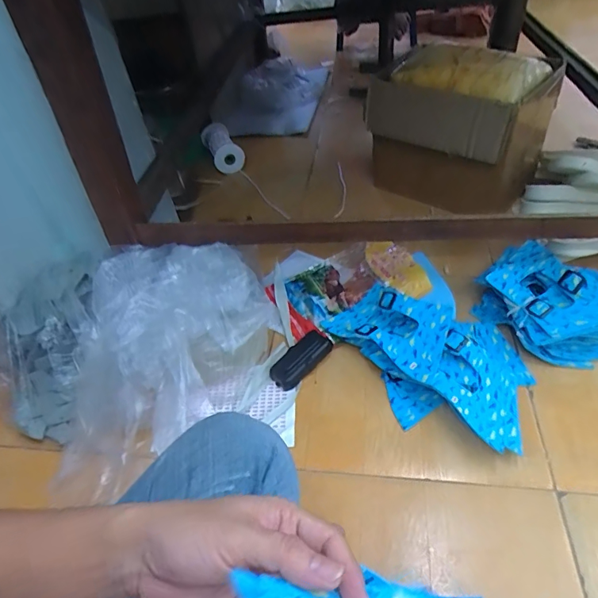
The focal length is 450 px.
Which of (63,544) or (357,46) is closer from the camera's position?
(63,544)

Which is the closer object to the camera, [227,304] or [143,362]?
[143,362]

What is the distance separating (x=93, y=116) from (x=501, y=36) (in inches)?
48.48

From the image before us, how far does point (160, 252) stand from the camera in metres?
0.735

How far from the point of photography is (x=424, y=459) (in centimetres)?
60.2

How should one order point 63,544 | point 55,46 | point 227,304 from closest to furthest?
point 63,544
point 55,46
point 227,304

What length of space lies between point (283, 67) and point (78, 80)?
4.269 ft

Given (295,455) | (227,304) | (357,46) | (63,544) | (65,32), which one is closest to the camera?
(63,544)

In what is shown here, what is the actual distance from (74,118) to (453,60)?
0.724m

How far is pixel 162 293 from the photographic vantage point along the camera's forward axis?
65.1 cm

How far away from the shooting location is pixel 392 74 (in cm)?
93.1

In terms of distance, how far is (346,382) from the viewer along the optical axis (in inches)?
27.77

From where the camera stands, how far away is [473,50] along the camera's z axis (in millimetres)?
904

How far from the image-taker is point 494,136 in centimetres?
81.2

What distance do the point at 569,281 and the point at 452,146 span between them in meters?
0.363

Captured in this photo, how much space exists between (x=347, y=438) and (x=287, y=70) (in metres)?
1.534

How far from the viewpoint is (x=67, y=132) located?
69.7cm

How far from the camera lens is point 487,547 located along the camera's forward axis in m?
0.522

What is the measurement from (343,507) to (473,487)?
6.62 inches

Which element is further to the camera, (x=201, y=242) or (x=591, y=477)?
(x=201, y=242)

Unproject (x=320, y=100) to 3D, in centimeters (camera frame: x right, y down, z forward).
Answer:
(7.6, -69.1, 155.8)

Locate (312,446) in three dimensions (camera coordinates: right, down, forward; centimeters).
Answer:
(2.0, 20.8, 62.9)

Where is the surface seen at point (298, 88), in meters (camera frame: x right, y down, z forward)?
(-0.001, -0.714, 1.519)
